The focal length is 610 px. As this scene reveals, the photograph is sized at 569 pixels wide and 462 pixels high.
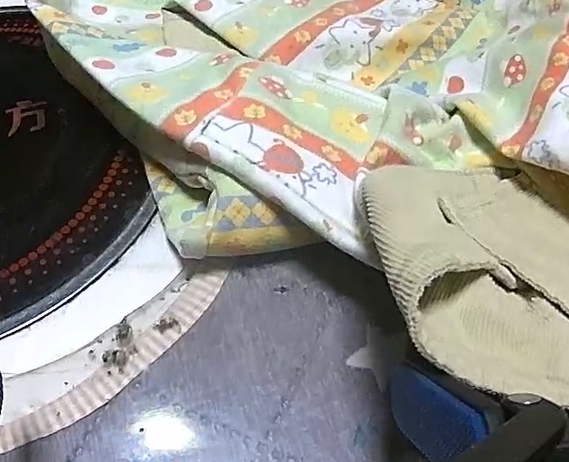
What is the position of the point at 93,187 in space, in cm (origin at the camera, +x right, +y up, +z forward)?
(-7.9, 1.8, 24.4)

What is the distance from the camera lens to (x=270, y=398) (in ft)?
0.620

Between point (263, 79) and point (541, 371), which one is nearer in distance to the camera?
point (541, 371)

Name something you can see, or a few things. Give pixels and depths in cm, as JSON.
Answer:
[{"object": "pale-green cotton garment", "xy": [368, 65], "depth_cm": 28.2}]

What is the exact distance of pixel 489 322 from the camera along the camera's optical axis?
160 mm

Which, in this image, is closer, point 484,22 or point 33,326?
point 33,326

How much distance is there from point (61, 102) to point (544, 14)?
23.7 centimetres

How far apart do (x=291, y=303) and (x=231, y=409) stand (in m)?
0.044

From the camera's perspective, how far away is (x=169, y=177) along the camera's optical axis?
0.239 meters

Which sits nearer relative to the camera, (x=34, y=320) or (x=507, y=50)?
(x=34, y=320)

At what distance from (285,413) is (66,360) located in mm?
75

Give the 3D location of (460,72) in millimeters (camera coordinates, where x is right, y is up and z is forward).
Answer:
(79, 68, 255)

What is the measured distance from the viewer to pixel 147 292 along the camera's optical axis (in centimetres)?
21.0

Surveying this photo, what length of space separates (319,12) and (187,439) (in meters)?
0.210

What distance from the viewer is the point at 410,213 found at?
0.185m

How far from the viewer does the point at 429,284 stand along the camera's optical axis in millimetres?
165

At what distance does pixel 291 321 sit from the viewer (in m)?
0.207

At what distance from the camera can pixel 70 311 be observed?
0.674 feet
